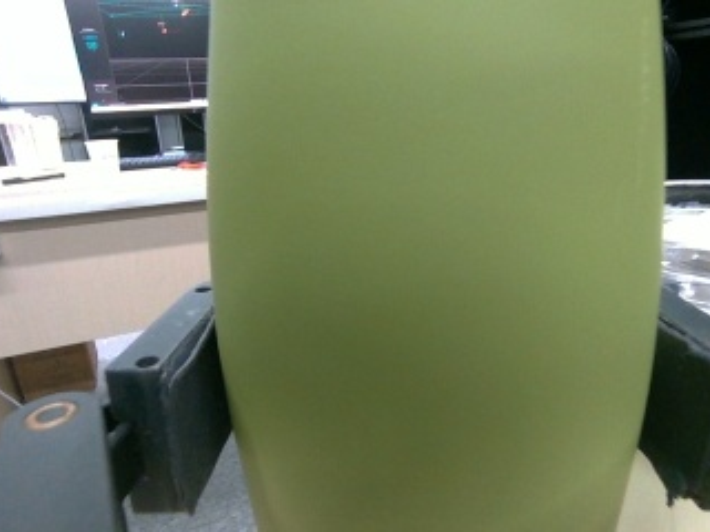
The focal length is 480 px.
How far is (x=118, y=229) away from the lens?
4.132ft

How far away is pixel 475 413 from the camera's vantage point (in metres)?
0.060

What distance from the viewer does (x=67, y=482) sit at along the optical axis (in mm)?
54

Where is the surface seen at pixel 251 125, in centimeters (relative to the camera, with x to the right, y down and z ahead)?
(-1.2, -1.7, 5.8)

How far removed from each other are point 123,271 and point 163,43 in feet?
2.420

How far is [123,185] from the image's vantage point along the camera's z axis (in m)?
1.252

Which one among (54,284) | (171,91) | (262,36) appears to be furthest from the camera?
(171,91)

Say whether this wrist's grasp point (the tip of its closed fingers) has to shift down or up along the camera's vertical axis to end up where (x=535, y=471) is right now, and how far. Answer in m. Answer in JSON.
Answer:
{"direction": "down", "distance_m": 0.020}

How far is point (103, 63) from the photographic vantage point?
1.492 m

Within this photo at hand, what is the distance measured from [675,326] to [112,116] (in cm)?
177.1

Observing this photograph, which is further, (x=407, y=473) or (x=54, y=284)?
(x=54, y=284)

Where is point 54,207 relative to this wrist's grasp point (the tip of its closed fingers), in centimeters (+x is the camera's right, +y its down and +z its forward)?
(-72.8, -14.7, 106.7)

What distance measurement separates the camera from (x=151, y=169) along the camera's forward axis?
139.5cm

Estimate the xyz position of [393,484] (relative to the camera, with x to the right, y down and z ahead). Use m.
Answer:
(0.005, 0.030, 0.065)

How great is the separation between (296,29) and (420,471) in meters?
0.056

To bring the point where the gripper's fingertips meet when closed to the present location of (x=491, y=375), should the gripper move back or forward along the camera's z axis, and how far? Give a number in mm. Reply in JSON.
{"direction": "back", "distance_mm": 55}

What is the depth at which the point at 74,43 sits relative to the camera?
1452mm

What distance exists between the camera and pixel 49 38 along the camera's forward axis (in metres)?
3.518

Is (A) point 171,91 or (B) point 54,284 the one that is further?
(A) point 171,91

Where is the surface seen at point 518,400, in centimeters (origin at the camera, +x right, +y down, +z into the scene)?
(2.0, 1.7, 5.9)

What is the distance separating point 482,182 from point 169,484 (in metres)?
0.061

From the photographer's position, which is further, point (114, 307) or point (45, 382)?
point (45, 382)

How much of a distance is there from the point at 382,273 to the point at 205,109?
173.0 cm

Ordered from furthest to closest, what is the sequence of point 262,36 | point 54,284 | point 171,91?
point 171,91, point 54,284, point 262,36

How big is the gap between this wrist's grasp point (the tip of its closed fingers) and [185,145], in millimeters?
1755

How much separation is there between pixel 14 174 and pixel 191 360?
1538 mm

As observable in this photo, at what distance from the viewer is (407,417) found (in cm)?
6.1
